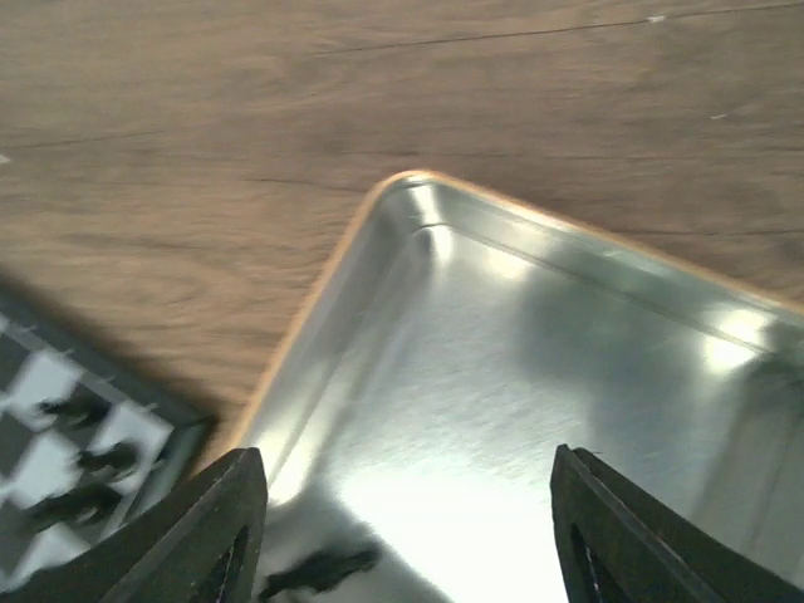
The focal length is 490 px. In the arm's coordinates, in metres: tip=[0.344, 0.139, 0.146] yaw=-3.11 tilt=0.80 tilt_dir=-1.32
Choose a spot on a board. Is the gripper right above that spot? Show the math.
Board: pixel (52, 367)
Going straight down, the gripper lands at: (470, 477)
Error right in the image ≈ -0.215 m
Error up in the image ≈ 0.052 m
Image right, in the arm's axes = (cos(yaw), sin(yaw)) = (cos(-3.11), sin(-3.11)) = (-1.000, -0.032)
Image up, in the arm's axes = (-sin(yaw), cos(yaw)) = (0.032, -1.000)
Move = error right × image right + error up × image up = -0.215 × (-1.000, -0.032) + 0.052 × (0.032, -1.000) = (0.217, -0.045) m
Goal = tip + move = (0.344, 0.139) + (0.217, -0.045) = (0.561, 0.094) m
Distance to move = √(0.217² + (-0.045)²) = 0.222 m
Lined up (within 0.02 m)? 0.222 ≥ 0.02, so no
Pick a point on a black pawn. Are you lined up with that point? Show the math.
Black pawn: pixel (113, 464)
Going straight down, the gripper lands at: (470, 477)
Error right in the image ≈ -0.162 m
Error up in the image ≈ 0.003 m
Image right, in the arm's axes = (cos(yaw), sin(yaw)) = (cos(-3.11), sin(-3.11)) = (-1.000, -0.032)
Image up, in the arm's axes = (-sin(yaw), cos(yaw)) = (0.032, -1.000)
Move = error right × image right + error up × image up = -0.162 × (-1.000, -0.032) + 0.003 × (0.032, -1.000) = (0.162, 0.002) m
Goal = tip + move = (0.344, 0.139) + (0.162, 0.002) = (0.506, 0.141) m
Distance to move = √(0.162² + 0.002²) = 0.162 m
Lined up (within 0.02 m)? 0.162 ≥ 0.02, so no
